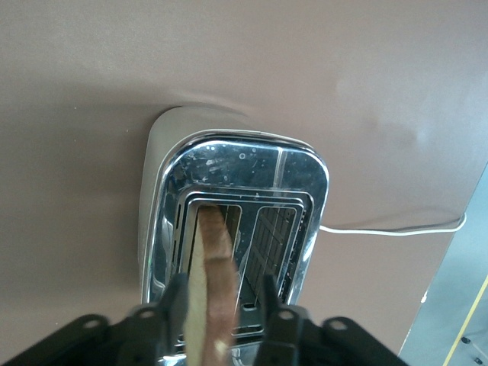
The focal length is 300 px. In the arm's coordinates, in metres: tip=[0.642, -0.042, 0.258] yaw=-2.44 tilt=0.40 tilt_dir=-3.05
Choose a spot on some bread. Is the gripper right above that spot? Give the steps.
Bread: at (211, 283)
Going straight down, the gripper lands at: (204, 241)
Gap right in the picture ≈ -0.004 m
Gap up in the picture ≈ -0.009 m
Picture right, in the arm's axes = (cos(yaw), sin(yaw)) = (cos(-2.44), sin(-2.44)) = (-0.764, -0.645)
Picture up, in the arm's axes = (-sin(yaw), cos(yaw)) = (0.645, -0.764)
Move = gap right × picture right + gap up × picture up = -0.004 × (-0.764, -0.645) + (-0.009) × (0.645, -0.764) = (-0.003, 0.009) m
Target = tip + move = (0.642, -0.042) + (-0.003, 0.009) = (0.639, -0.033) m
Length of the move = √((-0.003)² + 0.009²) = 0.009 m
Lined up (within 0.02 m)? 0.009 < 0.02, so yes
